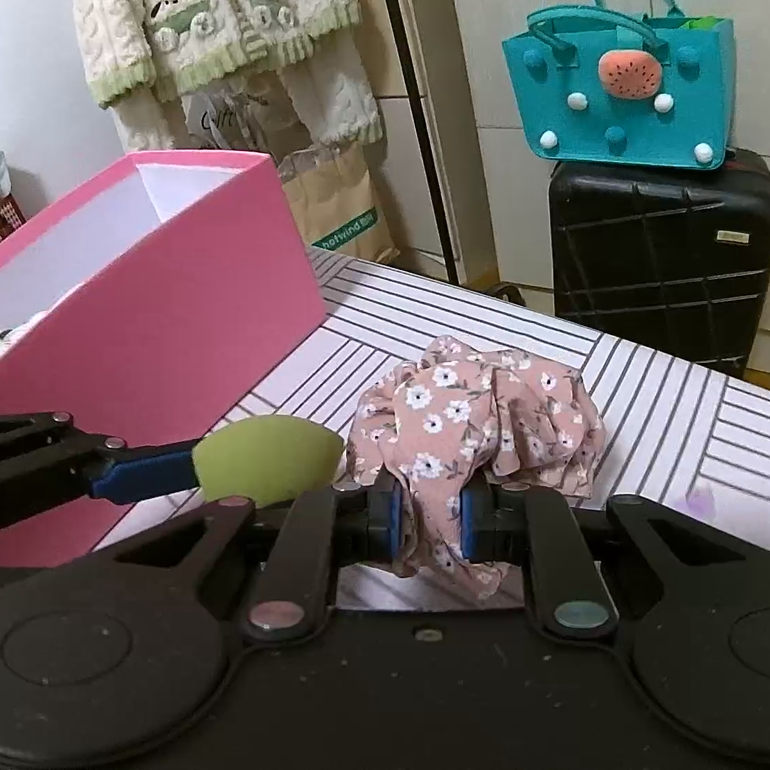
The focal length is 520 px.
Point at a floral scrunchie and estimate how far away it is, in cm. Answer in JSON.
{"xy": [476, 416], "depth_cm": 11.6}
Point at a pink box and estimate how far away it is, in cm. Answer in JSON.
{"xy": [172, 313], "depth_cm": 22.2}
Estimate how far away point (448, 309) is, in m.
0.297
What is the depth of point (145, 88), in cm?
73.3
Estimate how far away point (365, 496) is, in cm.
10.4
